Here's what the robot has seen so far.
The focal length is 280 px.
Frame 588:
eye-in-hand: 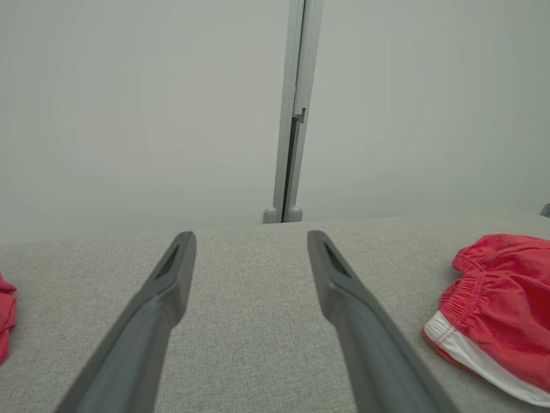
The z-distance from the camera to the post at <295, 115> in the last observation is 70.7 cm.
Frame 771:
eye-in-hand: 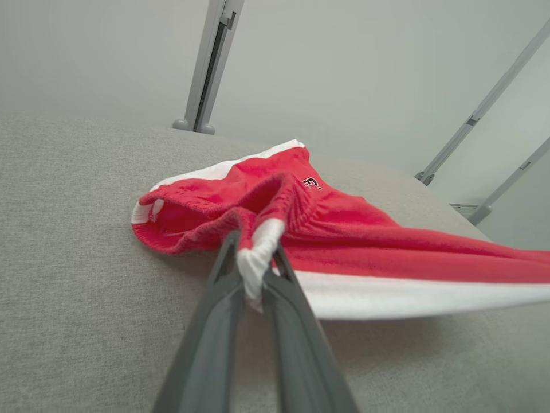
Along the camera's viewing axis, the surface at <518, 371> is 30.3 cm out.
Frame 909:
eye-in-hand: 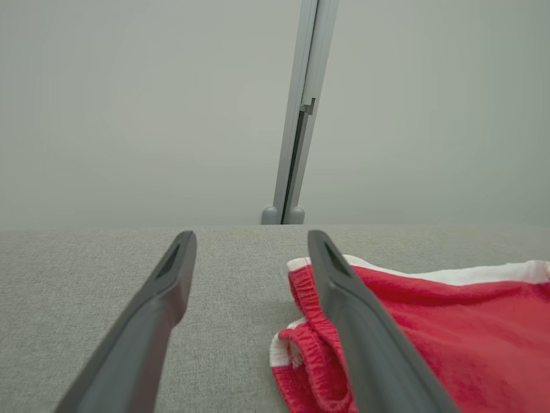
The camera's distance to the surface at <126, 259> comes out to 27.7 cm.
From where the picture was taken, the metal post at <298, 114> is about 65.0 cm away.
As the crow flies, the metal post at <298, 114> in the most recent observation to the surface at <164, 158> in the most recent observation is 31.3 cm.
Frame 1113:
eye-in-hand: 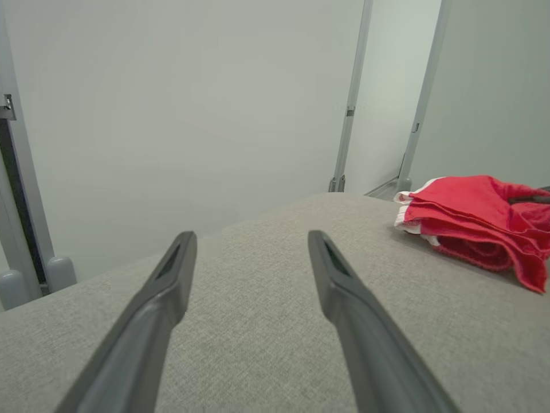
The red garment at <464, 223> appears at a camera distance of 30.0 cm.
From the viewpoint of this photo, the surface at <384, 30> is 111.0 cm away.
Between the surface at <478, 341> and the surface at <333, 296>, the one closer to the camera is the surface at <333, 296>.
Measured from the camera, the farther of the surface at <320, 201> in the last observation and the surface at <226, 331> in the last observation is the surface at <320, 201> in the last observation.
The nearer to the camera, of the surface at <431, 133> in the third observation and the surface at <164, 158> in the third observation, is the surface at <164, 158> in the third observation.
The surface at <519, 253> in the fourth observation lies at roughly 27.5 cm from the camera.
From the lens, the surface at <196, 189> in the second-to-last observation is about 65.9 cm away.
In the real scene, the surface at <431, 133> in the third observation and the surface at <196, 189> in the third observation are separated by 60.0 cm, point to point.
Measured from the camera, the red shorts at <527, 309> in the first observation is 22.0 cm away.
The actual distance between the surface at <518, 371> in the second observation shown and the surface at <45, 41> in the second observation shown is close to 89.8 cm.
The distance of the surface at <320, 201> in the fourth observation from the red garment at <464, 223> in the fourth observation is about 23.5 cm.
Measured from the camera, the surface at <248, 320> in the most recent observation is 19.5 cm away.
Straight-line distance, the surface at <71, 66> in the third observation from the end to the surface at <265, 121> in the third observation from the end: 47.7 cm.
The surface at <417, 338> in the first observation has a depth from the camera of 25.3 cm.
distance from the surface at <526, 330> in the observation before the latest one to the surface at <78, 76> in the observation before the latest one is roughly 71.4 cm
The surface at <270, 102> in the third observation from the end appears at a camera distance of 79.4 cm.
